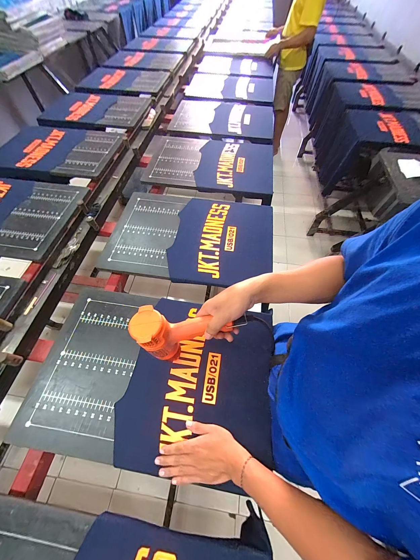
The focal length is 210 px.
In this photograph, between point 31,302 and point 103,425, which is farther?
point 31,302

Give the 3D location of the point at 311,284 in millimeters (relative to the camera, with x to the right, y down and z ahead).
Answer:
(198, 9, 407)

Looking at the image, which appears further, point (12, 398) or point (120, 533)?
point (12, 398)

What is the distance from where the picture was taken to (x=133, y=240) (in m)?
0.787

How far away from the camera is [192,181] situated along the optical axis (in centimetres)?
98.4

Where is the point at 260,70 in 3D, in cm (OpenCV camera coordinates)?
(48.7, -200.1, 200.3)

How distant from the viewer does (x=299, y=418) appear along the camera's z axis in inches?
13.22

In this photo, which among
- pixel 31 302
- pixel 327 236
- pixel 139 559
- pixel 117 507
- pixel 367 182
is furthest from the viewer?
pixel 327 236

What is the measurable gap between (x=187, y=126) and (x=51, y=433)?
1.571m

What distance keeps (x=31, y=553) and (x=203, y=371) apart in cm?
44.4

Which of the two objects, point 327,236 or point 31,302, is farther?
point 327,236

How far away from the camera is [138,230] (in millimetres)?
821

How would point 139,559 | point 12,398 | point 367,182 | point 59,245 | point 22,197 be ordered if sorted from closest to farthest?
point 139,559
point 59,245
point 22,197
point 12,398
point 367,182

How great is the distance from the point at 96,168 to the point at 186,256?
753mm

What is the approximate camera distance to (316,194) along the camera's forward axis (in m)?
2.406

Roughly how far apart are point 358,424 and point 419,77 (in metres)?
2.830

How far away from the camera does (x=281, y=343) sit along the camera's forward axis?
528mm

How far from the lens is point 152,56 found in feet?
5.986

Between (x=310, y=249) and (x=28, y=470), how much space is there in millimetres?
2212

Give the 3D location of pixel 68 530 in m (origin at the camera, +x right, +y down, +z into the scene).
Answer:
(-0.274, 0.485, 0.406)

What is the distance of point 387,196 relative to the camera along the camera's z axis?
204.5 centimetres

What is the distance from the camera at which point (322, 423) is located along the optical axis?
28.9cm

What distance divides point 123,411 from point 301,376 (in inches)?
16.52
